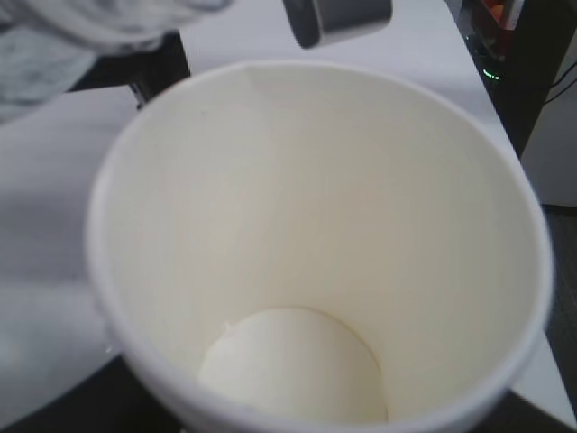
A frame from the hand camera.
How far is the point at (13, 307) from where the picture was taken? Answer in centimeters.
19.9

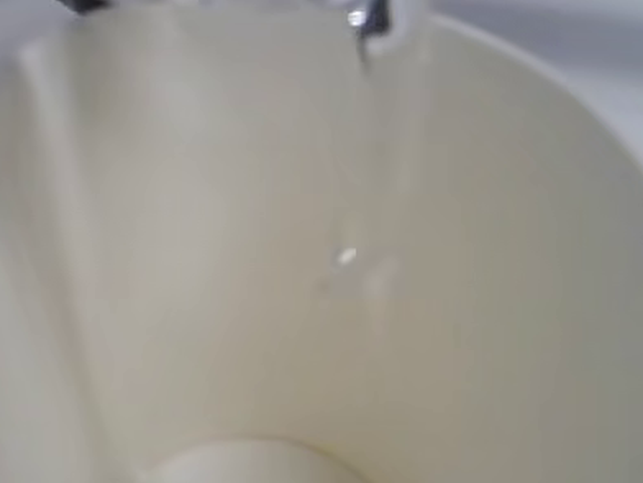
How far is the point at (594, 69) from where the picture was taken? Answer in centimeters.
32.7

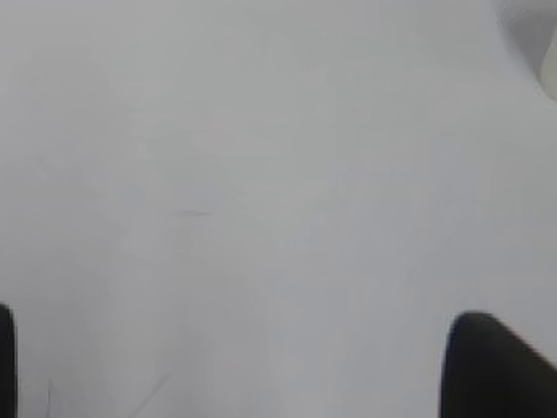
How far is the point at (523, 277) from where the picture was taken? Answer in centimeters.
40.3

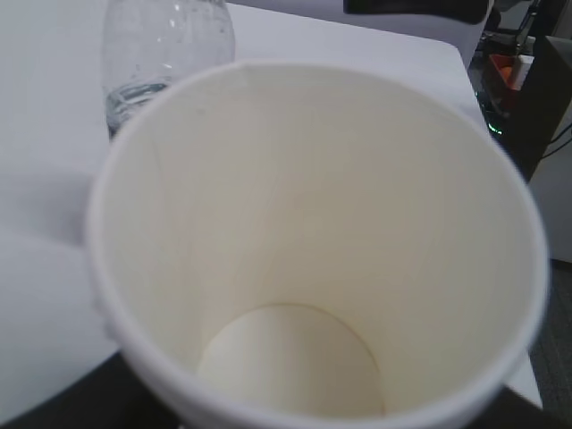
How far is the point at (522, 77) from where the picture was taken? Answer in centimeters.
158.7

